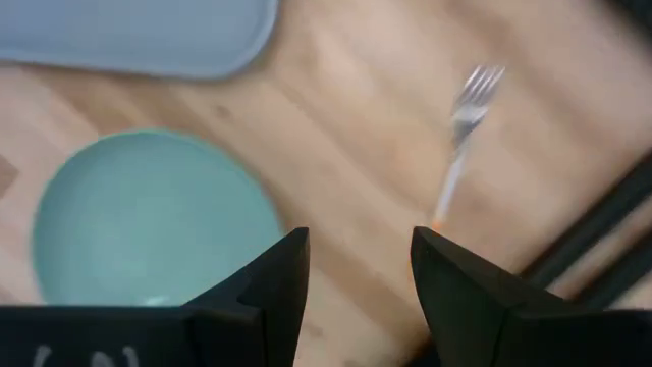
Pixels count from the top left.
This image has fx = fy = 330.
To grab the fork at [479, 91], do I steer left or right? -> right
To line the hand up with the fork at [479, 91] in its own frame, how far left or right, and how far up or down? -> 5.2 inches to the right, then 1.1 inches up
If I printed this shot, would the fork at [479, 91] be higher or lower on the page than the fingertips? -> higher
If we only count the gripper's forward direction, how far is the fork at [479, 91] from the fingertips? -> approx. 8.9 inches
